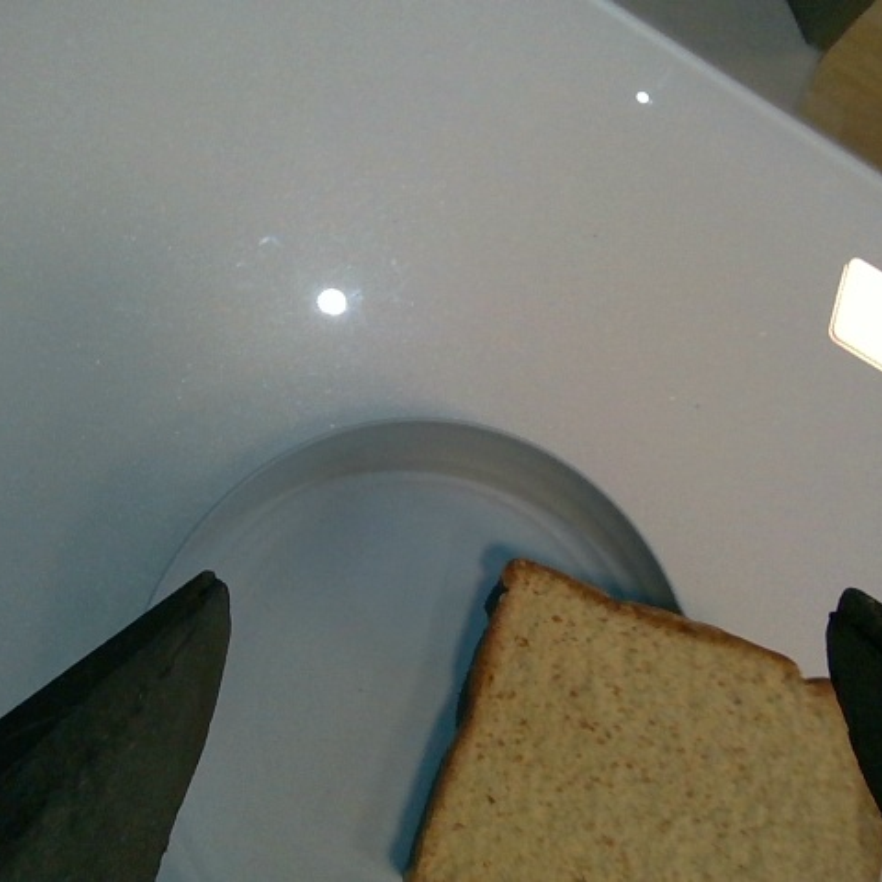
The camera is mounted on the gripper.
[request] Please say distance from gripper finger tip until the bread @ (653, 754). No need to be exact.
[reply] From the end effector fingertips to the bread @ (653, 754) it is 7 inches.
[request] Is the plate @ (333, 552) sitting left or right of the fingertips?
[reply] Relative to the gripper, the plate @ (333, 552) is on the left.
[request] How far away along the pointing direction is the plate @ (333, 552) from the gripper fingertips? No need to be exact.
[reply] Looking down the gripper's axis, the fingertips are behind the plate @ (333, 552) by 6 inches.
